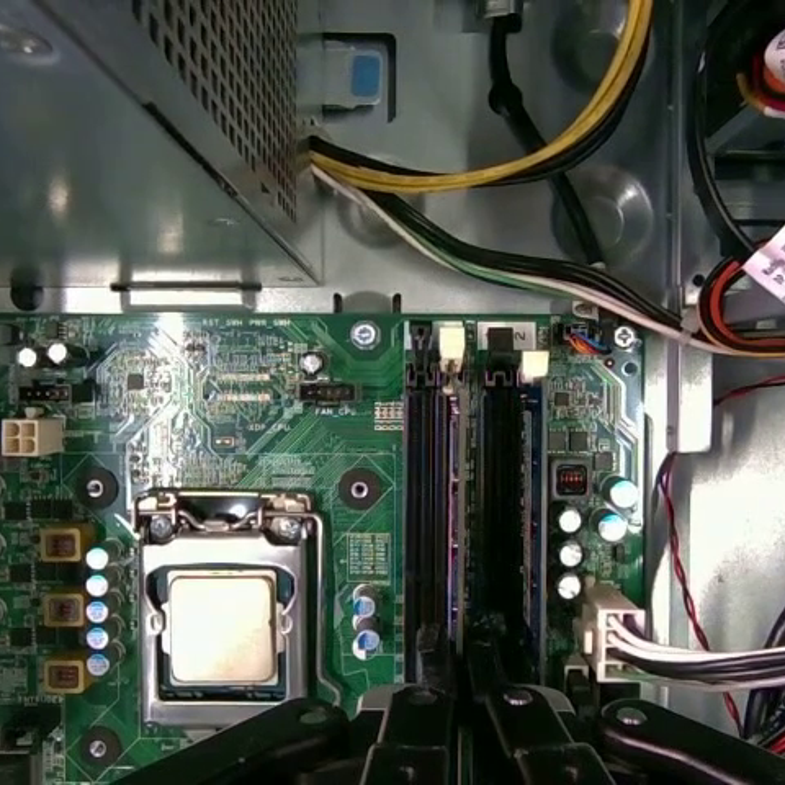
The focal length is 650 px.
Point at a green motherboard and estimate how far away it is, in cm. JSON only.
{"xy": [38, 424], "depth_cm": 17.3}
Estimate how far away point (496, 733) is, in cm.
9.5
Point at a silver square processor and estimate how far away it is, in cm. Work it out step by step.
Pixel: (219, 612)
Edge pixels: (219, 571), (219, 684)
Apparent size = 684 − 571 = 113 px
Physical size ≈ 3.2 cm
Depth = focal length × physical size ÷ apparent size = 650 × 3.2 ÷ 113 = 18.4 cm
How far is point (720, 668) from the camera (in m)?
0.140
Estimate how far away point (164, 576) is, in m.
0.180
